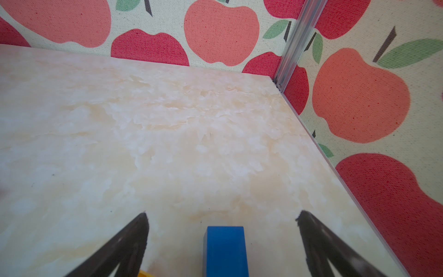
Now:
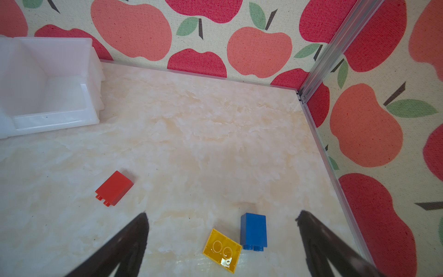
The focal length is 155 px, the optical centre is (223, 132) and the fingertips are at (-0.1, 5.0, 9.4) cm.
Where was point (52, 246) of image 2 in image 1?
out of view
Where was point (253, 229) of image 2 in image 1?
[223, 254]
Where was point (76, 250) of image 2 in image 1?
out of view
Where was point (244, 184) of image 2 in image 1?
[210, 183]
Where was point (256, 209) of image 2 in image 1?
[229, 219]
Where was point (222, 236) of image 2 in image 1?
out of view
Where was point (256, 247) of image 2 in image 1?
out of view
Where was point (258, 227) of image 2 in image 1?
[232, 248]
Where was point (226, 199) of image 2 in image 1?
[179, 210]
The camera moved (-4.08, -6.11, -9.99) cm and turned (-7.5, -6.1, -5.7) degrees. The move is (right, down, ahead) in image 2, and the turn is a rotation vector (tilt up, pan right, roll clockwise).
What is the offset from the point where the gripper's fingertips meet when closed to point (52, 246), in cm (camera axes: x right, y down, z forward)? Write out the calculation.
In image 1: out of view, so can't triangulate
Depth ≈ 20.4 cm
Right of the camera ≈ -22.5 cm
Down from the camera ≈ 14.1 cm
From the fingertips = (right, down, depth) − fingertips = (-22.5, 14.1, 20.4) − (-0.1, 5.0, 9.4) = (-22.4, 9.1, 11.0) cm
Is that point where the fingertips would close? no
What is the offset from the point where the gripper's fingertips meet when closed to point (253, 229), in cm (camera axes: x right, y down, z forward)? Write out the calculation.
In image 1: (223, 254)
Lens distortion: small
With the camera's turn undone = (223, 254) rotated by (7.5, 6.1, 5.7) degrees = (229, 224)
Shift in x = 229 − 253 = -24 px
Pixels from centre = 229 − 223 = 6 px
Depth = (focal length × move right − pixels from centre × move ahead) / shift = (155 × (-4.08) − 6 × (-9.99)) / (-24) = (-632.4 − (-59.94)) / (-24) = -572.46 / (-24) = 23.9 cm
Right of the camera ≈ 4.6 cm
Down from the camera ≈ 14.1 cm
From the fingertips = (right, down, depth) − fingertips = (4.6, 14.1, 23.9) − (-0.1, 5.0, 9.4) = (4.7, 9.1, 14.5) cm
Is that point where the fingertips would close? no
